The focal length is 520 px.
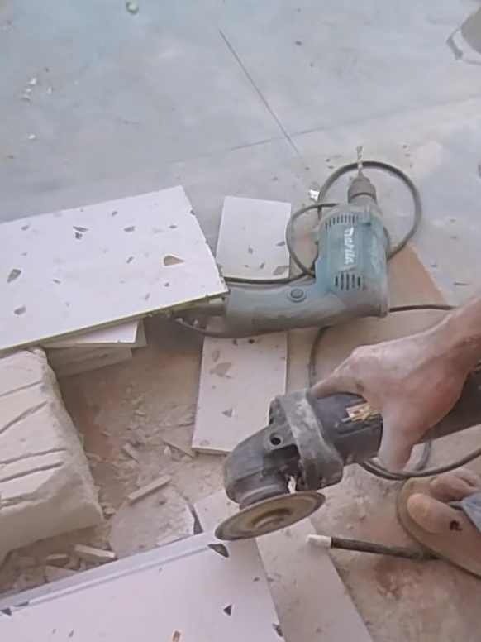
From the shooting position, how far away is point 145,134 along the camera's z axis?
2.807ft

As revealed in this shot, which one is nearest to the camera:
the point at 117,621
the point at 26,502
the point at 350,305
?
the point at 117,621

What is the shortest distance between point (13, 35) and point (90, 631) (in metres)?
1.035

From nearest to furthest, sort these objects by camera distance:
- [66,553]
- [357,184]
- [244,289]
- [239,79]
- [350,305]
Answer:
1. [66,553]
2. [350,305]
3. [244,289]
4. [357,184]
5. [239,79]

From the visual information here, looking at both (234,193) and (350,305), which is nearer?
(350,305)

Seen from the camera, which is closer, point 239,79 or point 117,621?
point 117,621

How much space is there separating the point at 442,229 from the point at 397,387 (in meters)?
0.456

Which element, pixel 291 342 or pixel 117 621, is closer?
pixel 117 621

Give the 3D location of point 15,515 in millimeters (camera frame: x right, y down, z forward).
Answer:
(-193, 166, 441)

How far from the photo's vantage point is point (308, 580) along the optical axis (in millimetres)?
482

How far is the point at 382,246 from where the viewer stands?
25.26 inches

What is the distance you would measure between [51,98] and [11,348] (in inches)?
22.62

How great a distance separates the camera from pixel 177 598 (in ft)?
1.274

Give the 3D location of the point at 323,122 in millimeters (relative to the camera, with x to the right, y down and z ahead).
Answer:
(144, -344, 895)

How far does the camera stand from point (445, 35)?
109.8cm

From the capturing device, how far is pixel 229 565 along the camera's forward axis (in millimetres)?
401

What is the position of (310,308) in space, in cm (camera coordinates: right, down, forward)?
(8.1, -1.5, 59.9)

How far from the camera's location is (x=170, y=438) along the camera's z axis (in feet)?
1.862

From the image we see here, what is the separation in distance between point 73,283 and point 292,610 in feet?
1.298

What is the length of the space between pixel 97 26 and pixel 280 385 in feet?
2.738

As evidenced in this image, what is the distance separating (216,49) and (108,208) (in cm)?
54.7

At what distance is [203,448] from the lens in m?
0.552

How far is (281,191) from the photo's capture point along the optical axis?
0.802 meters
